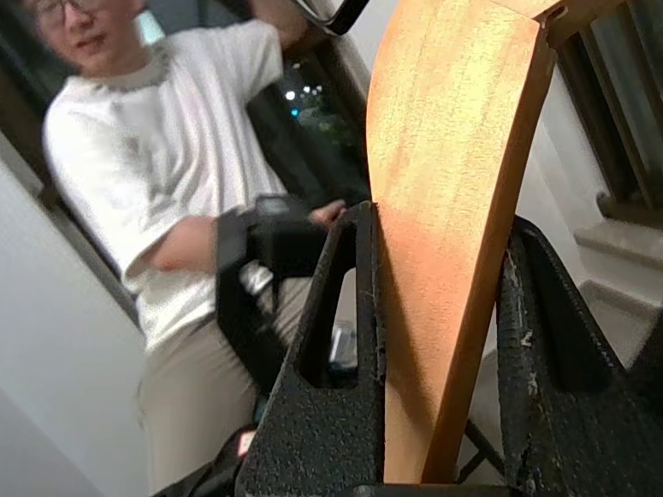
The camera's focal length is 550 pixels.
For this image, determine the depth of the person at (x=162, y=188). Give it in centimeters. 99.6 centimeters.
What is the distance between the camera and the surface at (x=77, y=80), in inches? 40.7 inches.
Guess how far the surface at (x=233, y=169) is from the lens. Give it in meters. 1.052 meters.
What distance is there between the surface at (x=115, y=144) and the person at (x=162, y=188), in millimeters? 103 millimeters.
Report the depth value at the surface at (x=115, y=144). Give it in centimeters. 96.7 centimeters.
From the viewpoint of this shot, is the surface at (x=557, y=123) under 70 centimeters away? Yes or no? No.
